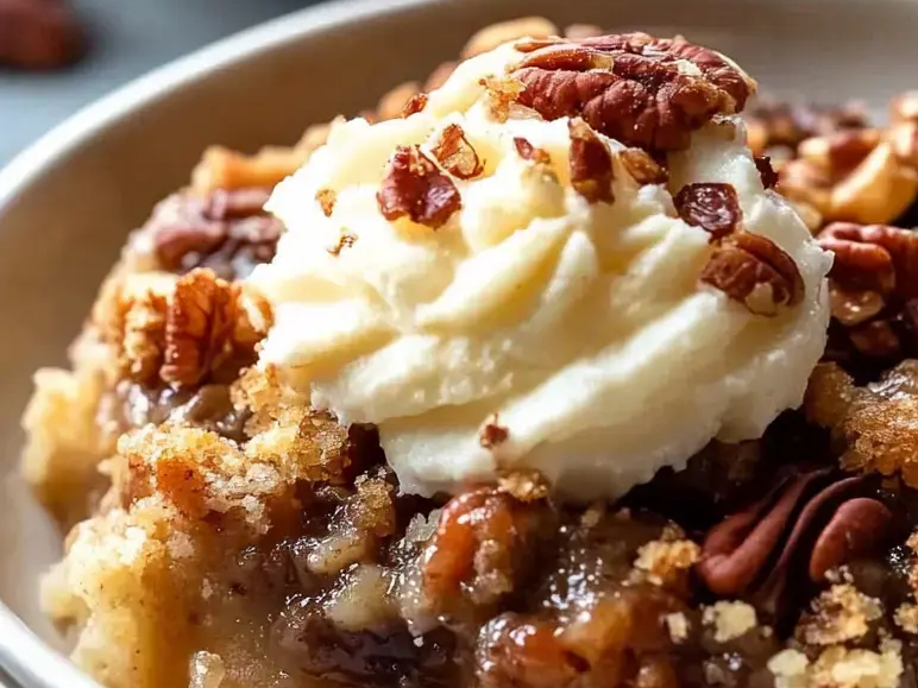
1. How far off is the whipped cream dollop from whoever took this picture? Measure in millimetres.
Approximately 267 millimetres.
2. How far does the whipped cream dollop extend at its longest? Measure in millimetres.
Approximately 60 millimetres.
